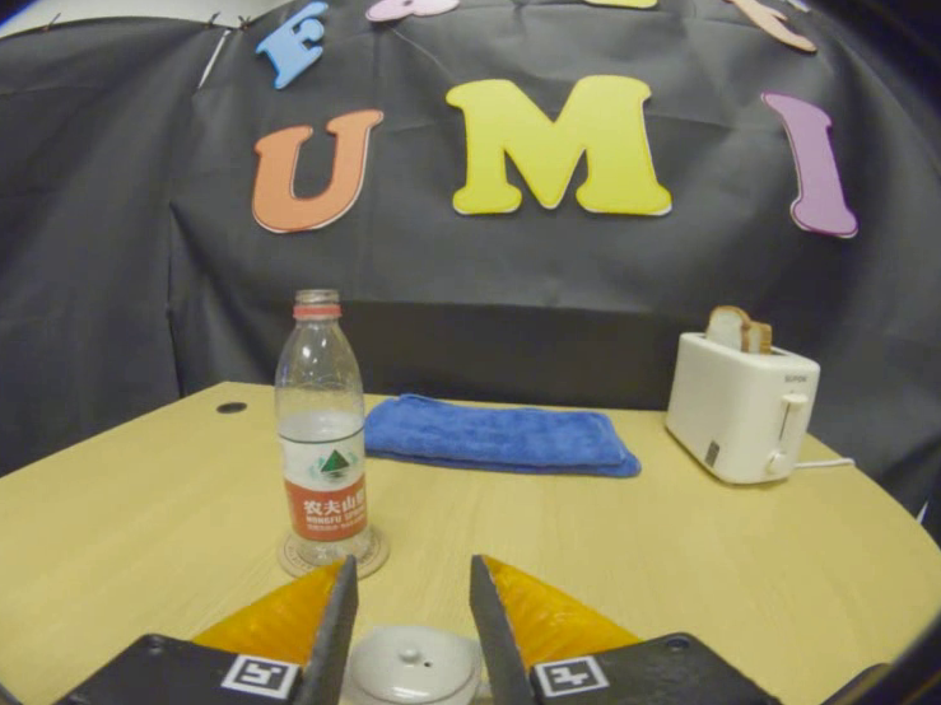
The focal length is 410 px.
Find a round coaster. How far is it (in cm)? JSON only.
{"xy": [371, 560], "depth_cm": 29.3}
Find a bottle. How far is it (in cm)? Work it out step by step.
Pixel: (320, 382)
Opposite edges: (279, 430), (363, 423)
Size in the image = sqrt((363 - 279)^2 + (430 - 423)^2) = 84 px
Actual size ≈ 5.8 cm
Distance from the camera = focal length * actual size / size in the image = 410 * 5.8 / 84 = 28.3 cm
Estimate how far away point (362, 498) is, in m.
0.290
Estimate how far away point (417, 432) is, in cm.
52.9
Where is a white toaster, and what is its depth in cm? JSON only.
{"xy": [745, 392], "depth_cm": 34.0}
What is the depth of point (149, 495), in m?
0.395
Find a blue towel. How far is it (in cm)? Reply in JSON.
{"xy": [523, 439], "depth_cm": 49.8}
